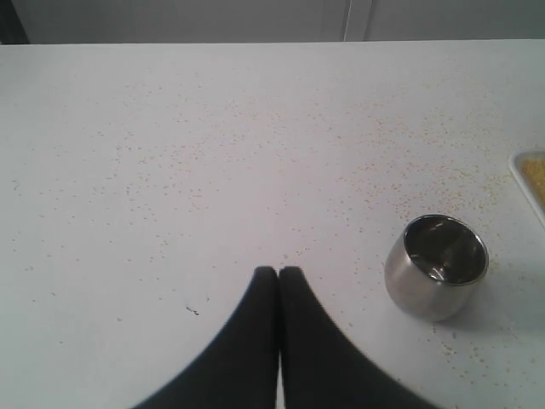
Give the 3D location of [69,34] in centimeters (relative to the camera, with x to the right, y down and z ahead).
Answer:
(-48.2, -36.0, 101.1)

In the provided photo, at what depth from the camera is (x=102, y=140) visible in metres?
0.516

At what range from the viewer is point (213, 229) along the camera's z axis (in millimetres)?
432

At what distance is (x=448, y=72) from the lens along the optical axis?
62.7 centimetres

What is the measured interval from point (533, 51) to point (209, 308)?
64.4 centimetres

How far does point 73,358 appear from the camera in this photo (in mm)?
345

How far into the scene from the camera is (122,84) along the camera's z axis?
1.941 feet

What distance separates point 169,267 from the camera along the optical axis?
0.401 m

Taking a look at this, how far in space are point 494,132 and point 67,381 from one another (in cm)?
53.8

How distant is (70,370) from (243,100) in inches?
14.78

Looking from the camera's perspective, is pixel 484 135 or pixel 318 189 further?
pixel 484 135

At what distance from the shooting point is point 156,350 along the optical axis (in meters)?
0.350

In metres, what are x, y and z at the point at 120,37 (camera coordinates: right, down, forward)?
(-0.367, -0.361, 1.030)

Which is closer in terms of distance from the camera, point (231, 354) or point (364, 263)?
point (231, 354)

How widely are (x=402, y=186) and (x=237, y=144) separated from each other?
0.202 meters

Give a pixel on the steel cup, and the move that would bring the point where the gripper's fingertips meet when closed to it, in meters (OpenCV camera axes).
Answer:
(436, 267), offset (0.152, 0.044, 0.273)

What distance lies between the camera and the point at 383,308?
0.380 meters

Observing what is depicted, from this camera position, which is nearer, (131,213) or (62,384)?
(62,384)
